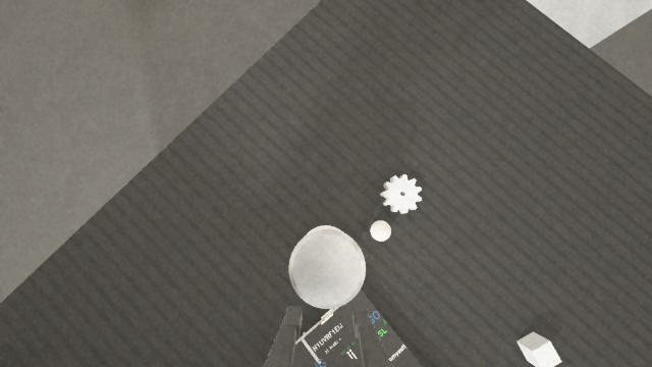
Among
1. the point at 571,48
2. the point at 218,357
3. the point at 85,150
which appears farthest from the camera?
the point at 85,150

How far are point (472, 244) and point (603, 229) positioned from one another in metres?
0.183

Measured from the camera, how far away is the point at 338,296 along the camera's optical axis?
0.682 feet

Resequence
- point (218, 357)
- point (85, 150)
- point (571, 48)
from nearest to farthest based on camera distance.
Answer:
point (218, 357)
point (571, 48)
point (85, 150)

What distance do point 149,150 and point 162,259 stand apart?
97.0 centimetres

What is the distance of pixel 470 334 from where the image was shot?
320 mm

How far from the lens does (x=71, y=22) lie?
3.829 ft

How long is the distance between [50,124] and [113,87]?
307 millimetres

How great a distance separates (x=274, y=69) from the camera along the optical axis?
0.367 meters

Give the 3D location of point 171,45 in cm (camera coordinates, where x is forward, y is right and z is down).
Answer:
(115.8, -71.4, -63.8)

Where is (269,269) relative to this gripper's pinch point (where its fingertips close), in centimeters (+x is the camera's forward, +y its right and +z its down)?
(17.8, -7.5, 3.5)

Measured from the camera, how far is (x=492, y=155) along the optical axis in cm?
35.3

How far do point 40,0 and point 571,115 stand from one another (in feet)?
6.688

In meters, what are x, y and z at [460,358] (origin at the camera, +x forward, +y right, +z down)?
(0.315, 0.169, 0.220)

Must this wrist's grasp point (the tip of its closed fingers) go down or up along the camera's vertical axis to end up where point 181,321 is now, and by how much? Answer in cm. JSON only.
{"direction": "down", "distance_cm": 9.8}

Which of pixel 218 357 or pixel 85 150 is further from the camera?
pixel 85 150

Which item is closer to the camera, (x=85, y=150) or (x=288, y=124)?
(x=288, y=124)

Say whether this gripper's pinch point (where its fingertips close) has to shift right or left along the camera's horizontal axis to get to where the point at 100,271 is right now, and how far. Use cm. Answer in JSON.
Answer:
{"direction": "left", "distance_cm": 29.3}

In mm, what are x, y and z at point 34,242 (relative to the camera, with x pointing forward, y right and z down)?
(1028, -1194, 245)

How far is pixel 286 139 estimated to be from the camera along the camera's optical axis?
13.85 inches

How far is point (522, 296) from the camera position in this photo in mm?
327

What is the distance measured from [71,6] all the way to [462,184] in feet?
5.988

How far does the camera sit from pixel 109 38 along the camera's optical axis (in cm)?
115.9

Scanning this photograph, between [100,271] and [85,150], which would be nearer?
[100,271]

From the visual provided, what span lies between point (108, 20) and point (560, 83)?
1.696 meters

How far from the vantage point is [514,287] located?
12.92 inches

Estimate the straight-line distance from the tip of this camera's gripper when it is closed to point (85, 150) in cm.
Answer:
141.5
